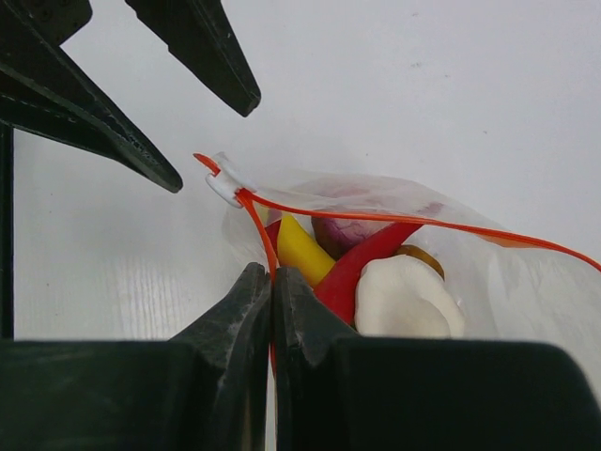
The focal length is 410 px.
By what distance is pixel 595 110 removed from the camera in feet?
1.419

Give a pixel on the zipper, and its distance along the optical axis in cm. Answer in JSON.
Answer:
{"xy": [448, 225], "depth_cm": 37.5}

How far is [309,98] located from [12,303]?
0.341 m

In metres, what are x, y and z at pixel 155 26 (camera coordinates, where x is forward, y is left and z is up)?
(0.166, 0.061, 0.084)

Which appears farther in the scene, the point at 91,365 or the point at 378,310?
the point at 378,310

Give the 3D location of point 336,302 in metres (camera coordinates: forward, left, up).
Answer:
(0.262, -0.023, -0.049)

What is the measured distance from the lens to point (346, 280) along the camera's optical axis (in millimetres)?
270

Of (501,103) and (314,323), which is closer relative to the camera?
(314,323)

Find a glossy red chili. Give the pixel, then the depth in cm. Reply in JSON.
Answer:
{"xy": [344, 280], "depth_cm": 27.0}

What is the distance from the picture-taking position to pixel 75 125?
0.496 feet

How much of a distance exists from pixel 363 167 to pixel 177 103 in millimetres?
202

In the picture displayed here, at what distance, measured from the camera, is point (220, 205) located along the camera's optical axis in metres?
0.377

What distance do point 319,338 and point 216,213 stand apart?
30.7 cm

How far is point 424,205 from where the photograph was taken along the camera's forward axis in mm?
386

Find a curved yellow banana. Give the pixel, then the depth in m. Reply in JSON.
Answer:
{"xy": [302, 253], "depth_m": 0.300}

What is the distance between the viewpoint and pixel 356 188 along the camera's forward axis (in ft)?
1.273

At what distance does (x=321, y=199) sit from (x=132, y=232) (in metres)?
0.176

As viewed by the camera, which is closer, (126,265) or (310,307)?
(310,307)

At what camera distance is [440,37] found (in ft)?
1.502

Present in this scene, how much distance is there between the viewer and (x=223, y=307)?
0.099 metres

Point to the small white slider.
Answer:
(223, 178)
